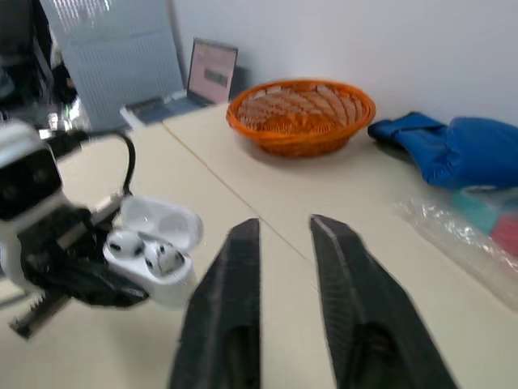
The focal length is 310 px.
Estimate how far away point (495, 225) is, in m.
0.402
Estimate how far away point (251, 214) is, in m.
0.487
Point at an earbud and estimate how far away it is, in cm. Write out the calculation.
Location: (125, 243)
Endpoints: (125, 231), (125, 258)
Size in pixels = 258 - 231 = 27 px
True size ≈ 1.6 cm
Distance from the camera = focal length * true size / size in pixels = 310 * 1.6 / 27 = 18.4 cm
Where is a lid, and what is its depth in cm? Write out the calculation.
Location: (167, 222)
Endpoints: (154, 237), (168, 203)
Size in pixels = sqrt((168 - 154)^2 + (237 - 203)^2) = 37 px
True size ≈ 2.3 cm
Distance from the camera = focal length * true size / size in pixels = 310 * 2.3 / 37 = 19.3 cm
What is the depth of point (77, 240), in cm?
21.6
